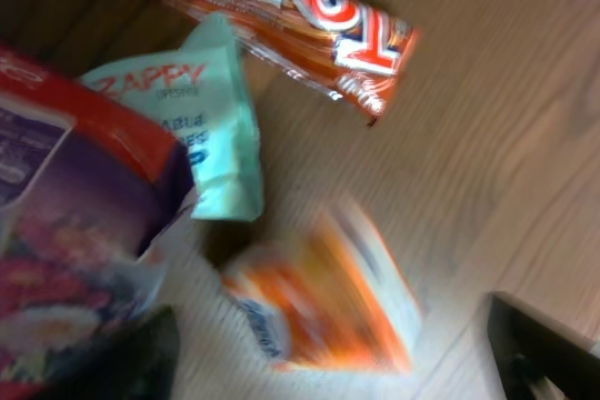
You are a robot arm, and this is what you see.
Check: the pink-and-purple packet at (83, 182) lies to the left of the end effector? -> Yep.
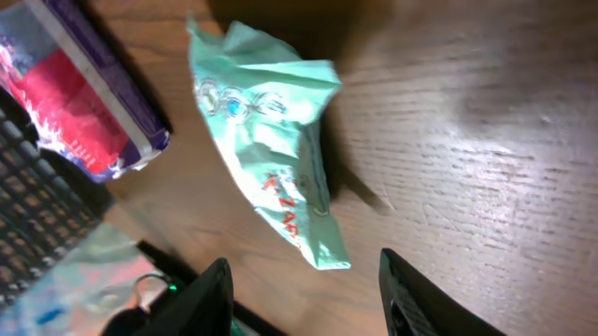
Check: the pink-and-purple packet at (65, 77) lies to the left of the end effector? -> Yep.
